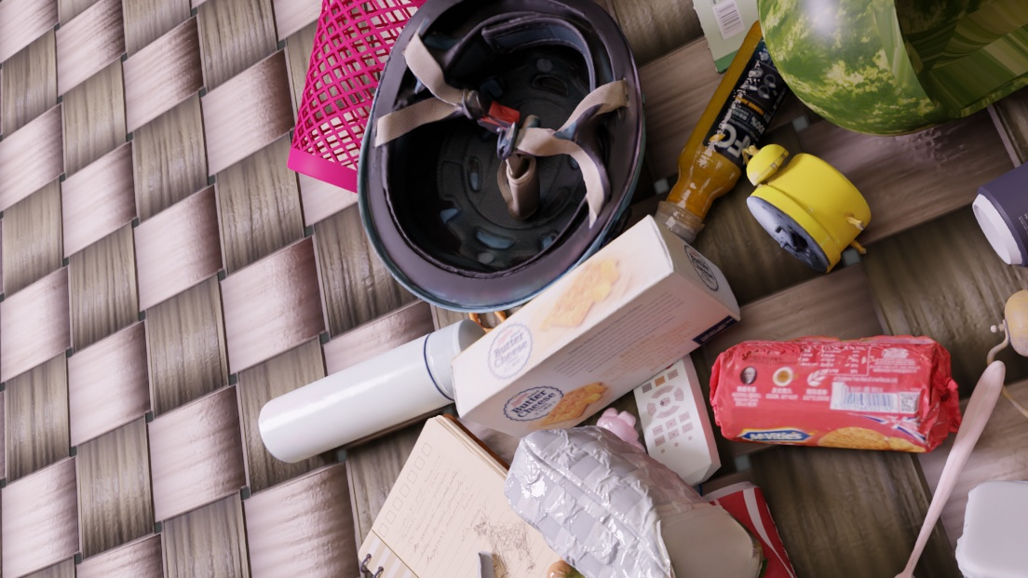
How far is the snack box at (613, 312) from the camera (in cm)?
66.0
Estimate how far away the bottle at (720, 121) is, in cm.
69.7
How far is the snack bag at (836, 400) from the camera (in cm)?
60.7
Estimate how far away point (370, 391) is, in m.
0.747
